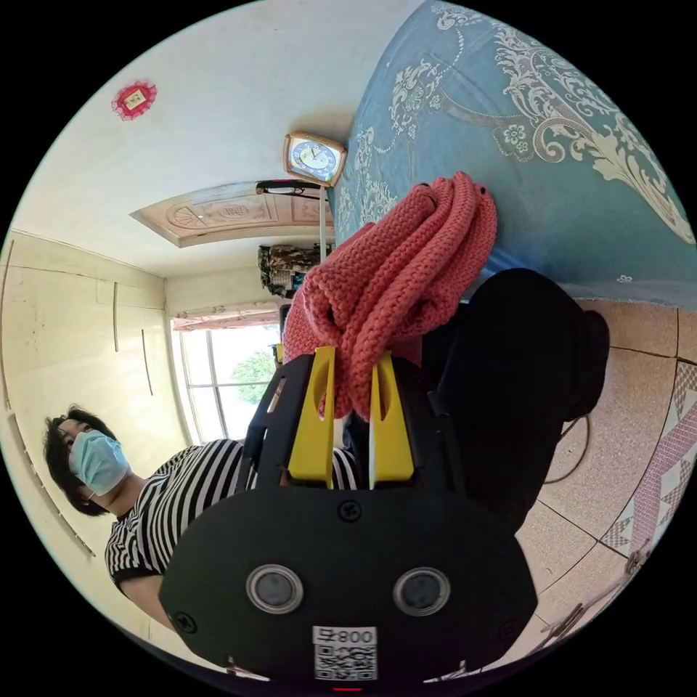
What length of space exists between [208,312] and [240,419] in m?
2.049

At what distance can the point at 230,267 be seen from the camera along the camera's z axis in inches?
109.15

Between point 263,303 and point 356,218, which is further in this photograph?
point 263,303

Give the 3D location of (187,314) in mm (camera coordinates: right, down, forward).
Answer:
(-2738, -660, 2712)

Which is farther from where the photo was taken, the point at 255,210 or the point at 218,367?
the point at 218,367

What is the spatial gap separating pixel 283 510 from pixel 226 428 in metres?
4.393

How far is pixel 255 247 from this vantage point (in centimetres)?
224.2

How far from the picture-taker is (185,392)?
3060 mm

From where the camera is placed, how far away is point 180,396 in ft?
9.734

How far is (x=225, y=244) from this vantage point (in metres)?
1.993

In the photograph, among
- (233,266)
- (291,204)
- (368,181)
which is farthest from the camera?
(233,266)

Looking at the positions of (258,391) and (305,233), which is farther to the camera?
(258,391)

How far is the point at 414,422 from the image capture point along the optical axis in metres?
0.074

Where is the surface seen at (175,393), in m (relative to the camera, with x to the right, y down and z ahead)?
(-3.286, 0.740, 2.901)

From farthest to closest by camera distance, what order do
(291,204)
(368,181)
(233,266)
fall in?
(233,266)
(291,204)
(368,181)

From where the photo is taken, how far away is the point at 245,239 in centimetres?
198.1

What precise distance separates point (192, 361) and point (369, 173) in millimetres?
3961

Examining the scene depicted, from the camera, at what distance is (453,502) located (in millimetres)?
44

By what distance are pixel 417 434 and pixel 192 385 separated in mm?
4359

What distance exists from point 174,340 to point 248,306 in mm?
1645

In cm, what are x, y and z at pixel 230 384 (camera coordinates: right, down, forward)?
(-220.4, 55.0, 330.4)

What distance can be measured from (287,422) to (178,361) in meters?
4.255

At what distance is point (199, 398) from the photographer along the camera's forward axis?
320.0cm
